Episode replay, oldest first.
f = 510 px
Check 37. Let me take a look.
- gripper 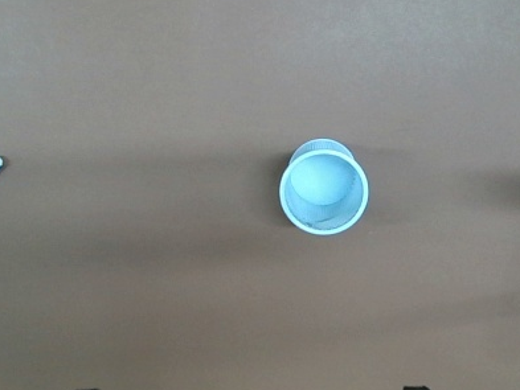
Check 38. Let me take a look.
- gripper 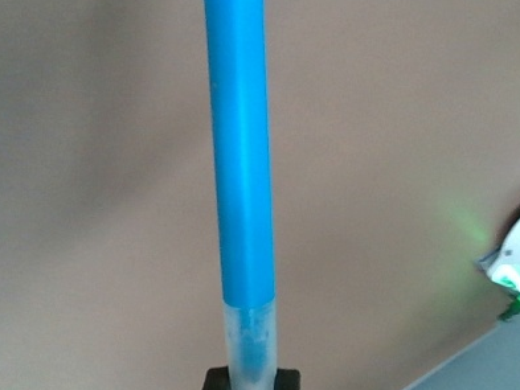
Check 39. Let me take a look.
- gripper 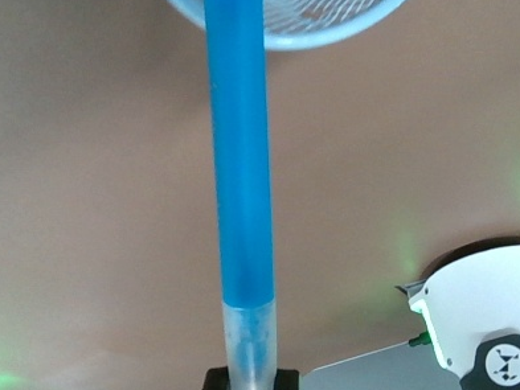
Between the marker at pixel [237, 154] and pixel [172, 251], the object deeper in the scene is pixel [172, 251].
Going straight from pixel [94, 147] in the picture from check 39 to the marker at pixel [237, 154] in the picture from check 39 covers 247 millimetres.
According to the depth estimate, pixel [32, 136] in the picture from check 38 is 311 millimetres from the camera.
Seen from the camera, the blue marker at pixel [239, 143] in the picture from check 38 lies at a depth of 129 millimetres.
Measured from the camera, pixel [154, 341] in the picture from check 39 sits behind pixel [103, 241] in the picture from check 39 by 210 millimetres.
